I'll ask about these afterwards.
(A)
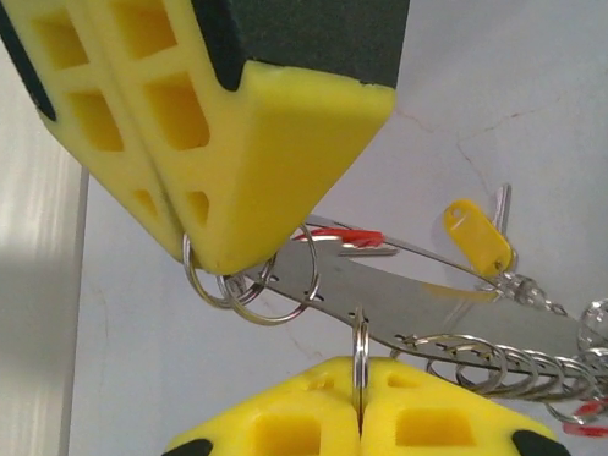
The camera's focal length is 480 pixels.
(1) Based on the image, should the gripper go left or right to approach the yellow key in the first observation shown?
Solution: Right
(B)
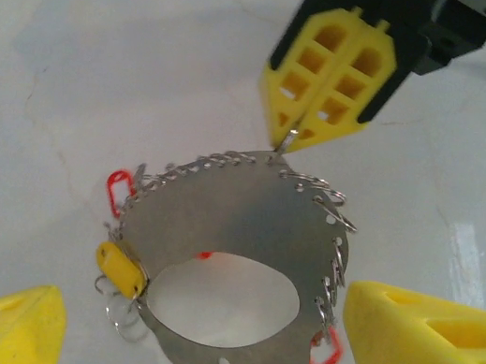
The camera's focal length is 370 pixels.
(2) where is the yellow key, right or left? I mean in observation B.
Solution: Left
